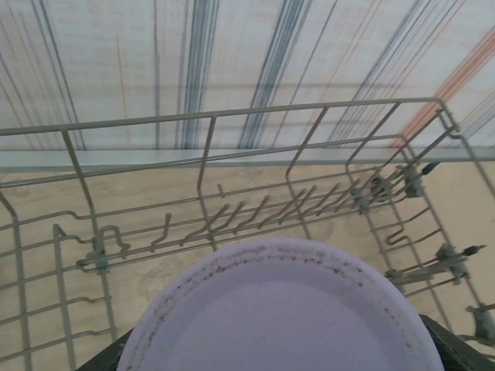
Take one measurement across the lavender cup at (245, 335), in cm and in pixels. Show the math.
Actual span ≈ 6.2 cm
Opposite edges: (131, 335), (429, 335)
Apparent span = 429 − 131 = 298 px
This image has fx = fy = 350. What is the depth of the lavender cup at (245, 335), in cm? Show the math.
Depth = focal length × actual span ÷ apparent span = 350 × 6.2 ÷ 298 = 7.3 cm
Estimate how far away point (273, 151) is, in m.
0.475
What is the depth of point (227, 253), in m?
0.074
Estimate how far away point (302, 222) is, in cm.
45.4
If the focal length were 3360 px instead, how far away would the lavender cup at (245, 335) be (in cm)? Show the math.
Depth = focal length × actual span ÷ apparent span = 3360 × 6.2 ÷ 298 = 69.9 cm
